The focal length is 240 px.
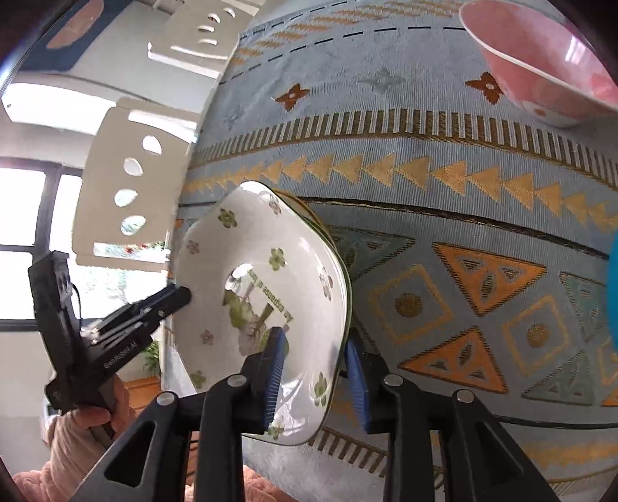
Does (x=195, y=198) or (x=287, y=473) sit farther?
(x=195, y=198)

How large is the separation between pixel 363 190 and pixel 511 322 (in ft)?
0.544

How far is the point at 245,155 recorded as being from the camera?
0.960 ft

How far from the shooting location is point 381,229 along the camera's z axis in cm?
19.3

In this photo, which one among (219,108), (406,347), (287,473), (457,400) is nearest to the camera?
(457,400)

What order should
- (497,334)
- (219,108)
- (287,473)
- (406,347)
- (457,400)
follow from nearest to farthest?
(457,400) < (497,334) < (406,347) < (287,473) < (219,108)

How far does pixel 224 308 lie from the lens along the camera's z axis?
18.5 cm

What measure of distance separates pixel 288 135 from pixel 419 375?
0.277 meters

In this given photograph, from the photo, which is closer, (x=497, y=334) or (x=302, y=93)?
(x=497, y=334)

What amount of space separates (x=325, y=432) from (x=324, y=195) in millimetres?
239

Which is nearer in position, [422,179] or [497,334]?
[497,334]

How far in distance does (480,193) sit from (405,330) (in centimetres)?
12.6

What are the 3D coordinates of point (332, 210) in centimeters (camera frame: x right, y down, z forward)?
(2.1, -3.8, 22.0)

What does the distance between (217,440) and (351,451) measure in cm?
20.7

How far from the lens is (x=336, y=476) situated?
0.174m

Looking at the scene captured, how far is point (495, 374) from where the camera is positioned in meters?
0.124

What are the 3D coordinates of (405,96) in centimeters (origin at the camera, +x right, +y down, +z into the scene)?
(9.1, -15.2, 18.3)

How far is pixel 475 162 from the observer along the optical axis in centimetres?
15.1

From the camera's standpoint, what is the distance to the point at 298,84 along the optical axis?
0.841ft

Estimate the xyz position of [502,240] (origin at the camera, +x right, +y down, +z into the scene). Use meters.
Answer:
(0.144, -0.013, 0.137)

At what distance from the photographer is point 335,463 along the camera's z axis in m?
0.180

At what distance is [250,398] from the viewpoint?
0.068 meters

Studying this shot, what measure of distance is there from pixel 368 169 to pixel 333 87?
0.119 meters
